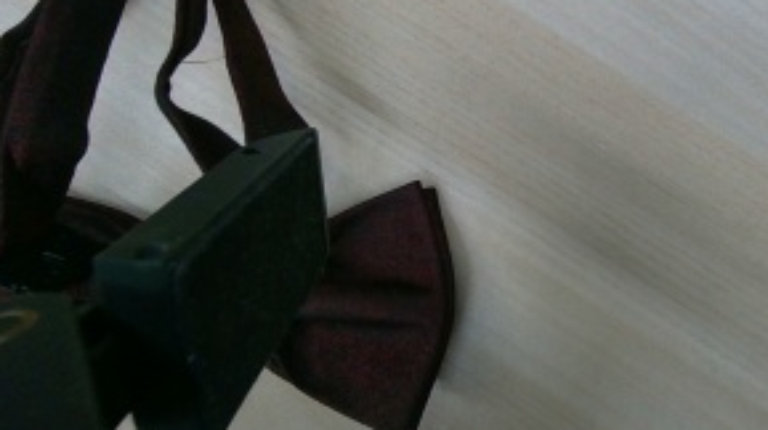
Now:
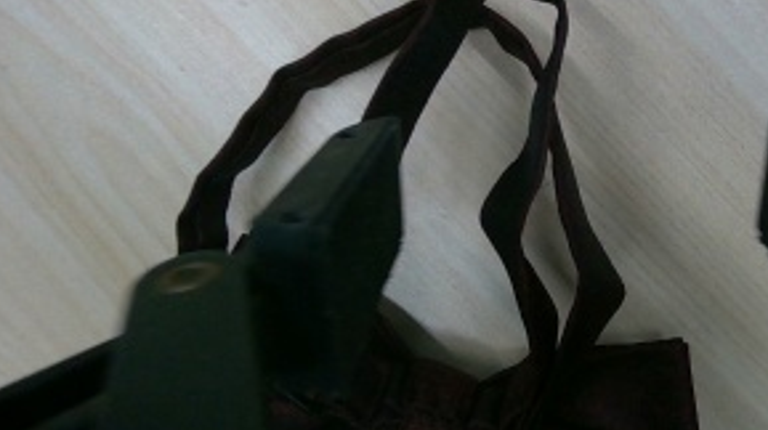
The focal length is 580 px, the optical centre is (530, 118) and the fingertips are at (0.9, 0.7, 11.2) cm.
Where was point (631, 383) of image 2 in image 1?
[376, 227]
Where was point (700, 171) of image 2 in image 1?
[414, 35]
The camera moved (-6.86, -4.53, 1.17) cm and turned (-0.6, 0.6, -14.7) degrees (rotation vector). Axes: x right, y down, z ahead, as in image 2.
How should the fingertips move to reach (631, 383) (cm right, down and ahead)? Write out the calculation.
In image 1: (376, 227)
Lens distortion: small
Corrected for the turn = (376, 227) rotated by (0.6, -0.6, 14.7) degrees = (348, 178)
Parallax in x = 348 − 631 = -283 px
Pixels from centre = 348 − 530 = -182 px
Depth = (focal length × move right − pixels from centre × move ahead) / parallax = (580 × (-6.86) − (-182) × 1.17) / (-283) = (-3978.8 − (-212.94)) / (-283) = -3765.86 / (-283) = 13.3 cm
Right of the camera = (x − centre x) × depth / focal length = (631 − 530) × 13.3 / 580 = 2.3 cm
Down from the camera = (y − centre y) × depth / focal length = (383 − 118) × 13.3 / 580 = 6.1 cm
Offset = (right, down, depth) − fingertips = (2.3, 6.1, 13.3) − (0.9, 0.7, 11.2) = (1.4, 5.4, 2.1) cm
Between the fingers? no
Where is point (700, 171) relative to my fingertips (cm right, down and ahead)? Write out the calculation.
In image 1: (414, 35)
Lens distortion: small
Corrected for the turn = (414, 35) rotated by (0.6, -0.6, 14.7) degrees = (433, 1)
Parallax in x = 433 − 700 = -267 px
Pixels from centre = 433 − 530 = -97 px
Depth = (focal length × move right − pixels from centre × move ahead) / parallax = (580 × (-6.86) − (-97) × 1.17) / (-267) = (-3978.8 − (-113.49)) / (-267) = -3865.31 / (-267) = 14.5 cm
Right of the camera = (x − centre x) × depth / focal length = (700 − 530) × 14.5 / 580 = 4.2 cm
Down from the camera = (y − centre y) × depth / focal length = (171 − 118) × 14.5 / 580 = 1.3 cm
Offset = (right, down, depth) − fingertips = (4.2, 1.3, 14.5) − (0.9, 0.7, 11.2) = (3.3, 0.6, 3.3) cm
Between the fingers? no
